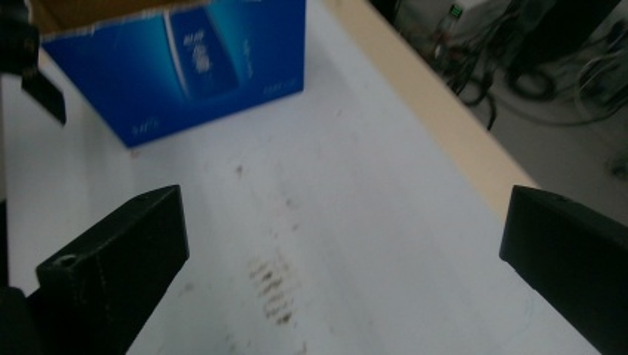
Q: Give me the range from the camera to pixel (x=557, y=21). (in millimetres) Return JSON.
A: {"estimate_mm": 1228}
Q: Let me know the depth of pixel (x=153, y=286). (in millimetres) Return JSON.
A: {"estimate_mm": 77}
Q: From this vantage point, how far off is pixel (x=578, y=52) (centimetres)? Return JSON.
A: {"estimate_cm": 143.4}
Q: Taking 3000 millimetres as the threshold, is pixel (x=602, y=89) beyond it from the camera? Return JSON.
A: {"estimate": false}
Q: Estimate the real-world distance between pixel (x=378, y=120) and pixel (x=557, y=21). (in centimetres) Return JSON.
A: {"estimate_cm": 127.6}
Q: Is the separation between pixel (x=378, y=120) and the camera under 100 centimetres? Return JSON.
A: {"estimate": true}
